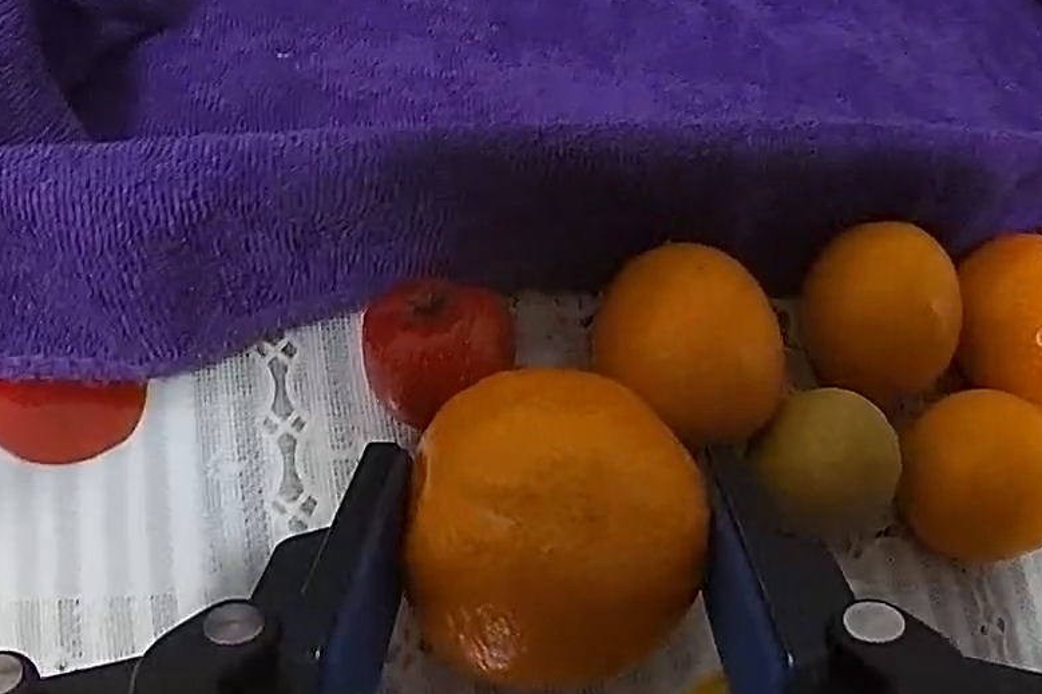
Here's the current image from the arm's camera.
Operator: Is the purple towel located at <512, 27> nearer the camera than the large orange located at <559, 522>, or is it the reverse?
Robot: the large orange
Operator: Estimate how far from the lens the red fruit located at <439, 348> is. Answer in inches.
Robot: roughly 5 inches
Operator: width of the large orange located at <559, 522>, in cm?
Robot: roughly 4 centimetres
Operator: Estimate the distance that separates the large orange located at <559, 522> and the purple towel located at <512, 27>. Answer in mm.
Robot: roughly 123 millimetres
